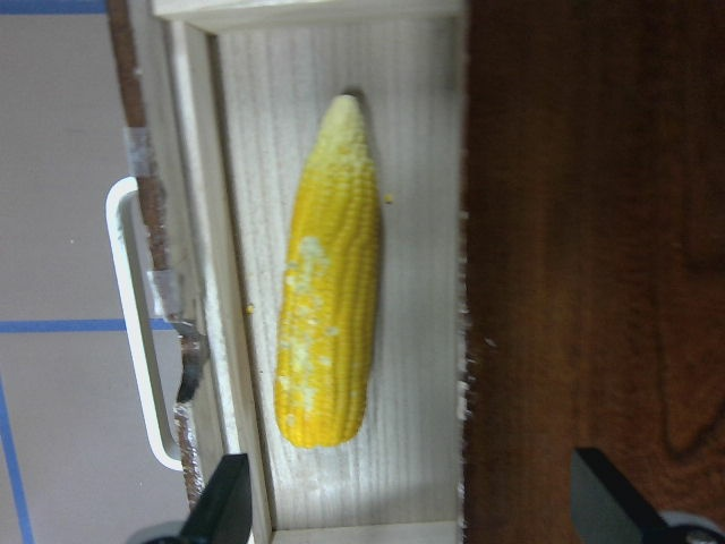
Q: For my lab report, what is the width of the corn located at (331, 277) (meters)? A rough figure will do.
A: 0.05m
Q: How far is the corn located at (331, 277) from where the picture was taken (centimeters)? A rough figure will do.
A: 26cm
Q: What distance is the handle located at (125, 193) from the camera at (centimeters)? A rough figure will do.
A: 27cm
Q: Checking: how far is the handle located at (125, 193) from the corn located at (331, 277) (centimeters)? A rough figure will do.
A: 11cm
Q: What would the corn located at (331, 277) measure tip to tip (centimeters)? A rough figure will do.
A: 18cm
